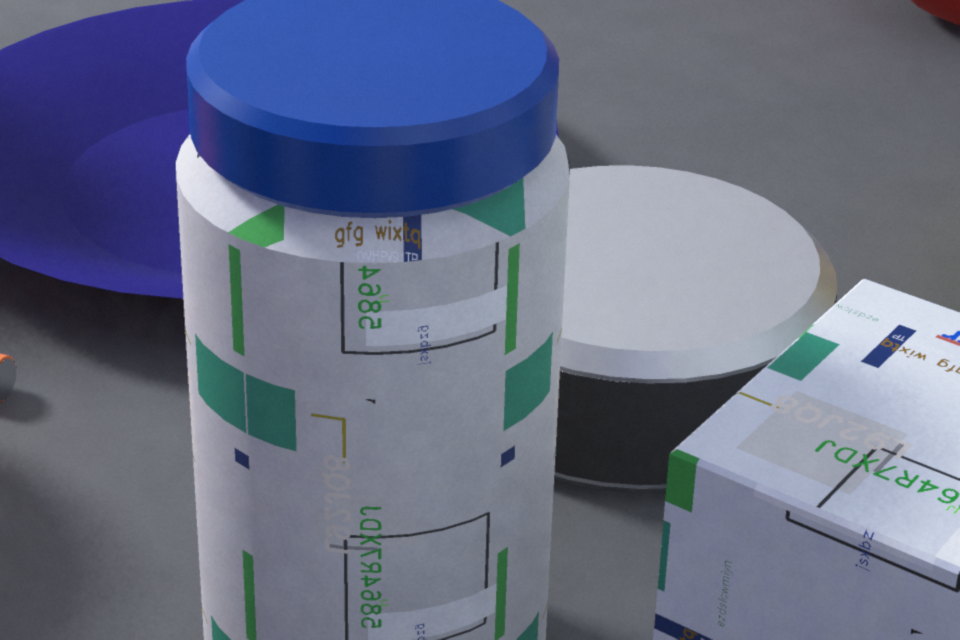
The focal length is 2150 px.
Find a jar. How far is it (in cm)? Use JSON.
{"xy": [373, 318], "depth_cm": 31.9}
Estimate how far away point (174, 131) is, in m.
0.564
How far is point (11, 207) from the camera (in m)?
0.515
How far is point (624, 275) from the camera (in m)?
0.448
